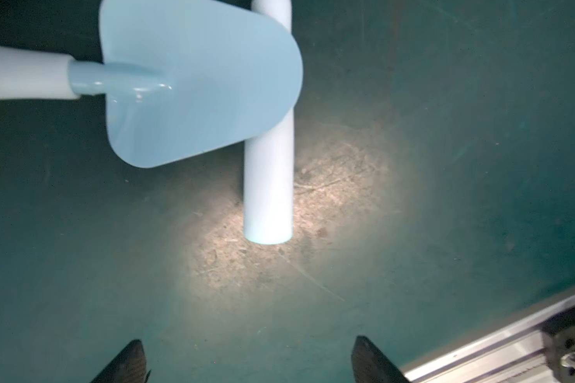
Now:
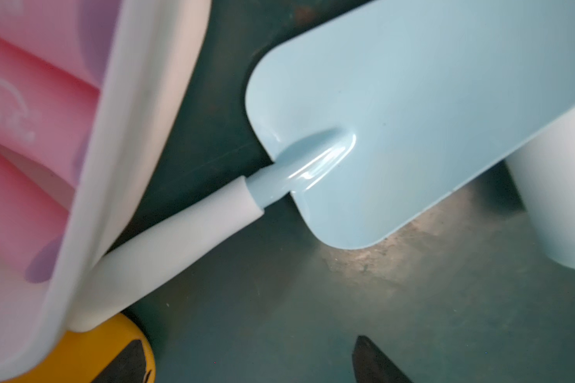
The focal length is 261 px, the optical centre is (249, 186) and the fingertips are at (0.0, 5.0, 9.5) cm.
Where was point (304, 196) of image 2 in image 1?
[115, 105]
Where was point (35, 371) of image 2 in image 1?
out of view
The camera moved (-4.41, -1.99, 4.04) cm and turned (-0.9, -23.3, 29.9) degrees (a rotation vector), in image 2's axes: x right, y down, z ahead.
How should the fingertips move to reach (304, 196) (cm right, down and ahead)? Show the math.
Match in image 1: (115, 105)
Lens distortion: small
Corrected for the turn = (115, 105) rotated by (0.9, 23.3, -29.9) degrees = (207, 154)
Disparity in x = 207 - 304 = -97 px
Pixels from centre = 207 - 249 = -42 px
Depth = (focal length · move right - pixels from centre · move ahead) / disparity = (261 · (-4.41) - (-42) · 4.04) / (-97) = (-1151.01 - (-169.68)) / (-97) = -981.33 / (-97) = 10.1 cm
Right of the camera = (x - centre x) · depth / focal length = (304 - 249) · 10.1 / 261 = 2.1 cm
Down from the camera = (y - centre y) · depth / focal length = (196 - 186) · 10.1 / 261 = 0.4 cm
From the fingertips = (right, down, depth) - fingertips = (2.1, 0.4, 10.1) - (0.0, 5.0, 9.5) = (2.1, -4.6, 0.6) cm
Is that point where the fingertips would close? no
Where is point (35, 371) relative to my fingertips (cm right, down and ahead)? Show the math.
Match in image 1: out of view, so can't triangulate
Depth ≈ 10.1 cm
Right of the camera ≈ -8.3 cm
Down from the camera ≈ 6.7 cm
From the fingertips = (right, down, depth) - fingertips = (-8.3, 6.7, 10.1) - (0.0, 5.0, 9.5) = (-8.3, 1.7, 0.6) cm
Is that point where the fingertips would close? no
